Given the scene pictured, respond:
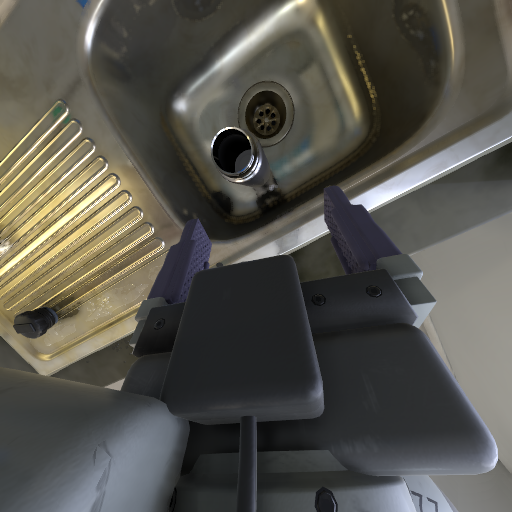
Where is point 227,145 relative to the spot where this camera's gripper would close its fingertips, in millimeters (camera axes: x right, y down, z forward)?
(-46, -133, 133)

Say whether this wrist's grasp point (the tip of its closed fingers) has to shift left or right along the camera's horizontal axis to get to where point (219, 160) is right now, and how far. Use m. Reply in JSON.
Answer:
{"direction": "left", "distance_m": 0.052}

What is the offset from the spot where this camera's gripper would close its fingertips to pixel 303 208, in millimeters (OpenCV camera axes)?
(60, -35, 113)

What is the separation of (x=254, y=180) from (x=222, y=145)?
64 millimetres

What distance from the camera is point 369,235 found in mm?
95

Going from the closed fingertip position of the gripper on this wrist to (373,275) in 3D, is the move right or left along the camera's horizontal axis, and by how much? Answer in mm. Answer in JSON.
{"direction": "right", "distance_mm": 36}

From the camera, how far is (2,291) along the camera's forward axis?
0.38 meters

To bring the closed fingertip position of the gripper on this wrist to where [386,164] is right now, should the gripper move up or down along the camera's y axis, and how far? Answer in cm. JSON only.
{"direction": "up", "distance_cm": 8.2}

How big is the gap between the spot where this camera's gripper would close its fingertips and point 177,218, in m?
0.19

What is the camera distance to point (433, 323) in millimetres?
1086

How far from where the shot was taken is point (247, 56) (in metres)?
0.38

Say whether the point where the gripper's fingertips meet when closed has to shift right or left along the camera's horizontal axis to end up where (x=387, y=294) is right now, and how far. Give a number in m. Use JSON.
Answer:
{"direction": "right", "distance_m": 0.037}

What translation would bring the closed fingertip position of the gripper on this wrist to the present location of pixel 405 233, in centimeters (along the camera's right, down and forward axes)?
(18.9, 0.0, 9.9)

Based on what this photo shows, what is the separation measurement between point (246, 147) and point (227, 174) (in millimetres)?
134

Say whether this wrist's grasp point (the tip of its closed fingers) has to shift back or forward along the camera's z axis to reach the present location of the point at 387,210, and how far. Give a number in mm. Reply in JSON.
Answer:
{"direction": "forward", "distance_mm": 94}

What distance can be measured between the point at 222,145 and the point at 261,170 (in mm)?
63

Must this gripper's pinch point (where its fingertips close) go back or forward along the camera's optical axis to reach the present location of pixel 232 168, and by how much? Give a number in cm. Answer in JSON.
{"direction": "forward", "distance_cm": 19.9}

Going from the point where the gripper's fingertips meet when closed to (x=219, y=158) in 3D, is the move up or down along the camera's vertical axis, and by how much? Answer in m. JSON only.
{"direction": "up", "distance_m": 0.099}

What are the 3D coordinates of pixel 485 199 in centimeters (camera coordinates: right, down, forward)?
(27.1, -6.7, 23.3)

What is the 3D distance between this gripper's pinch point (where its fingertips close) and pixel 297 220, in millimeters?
128
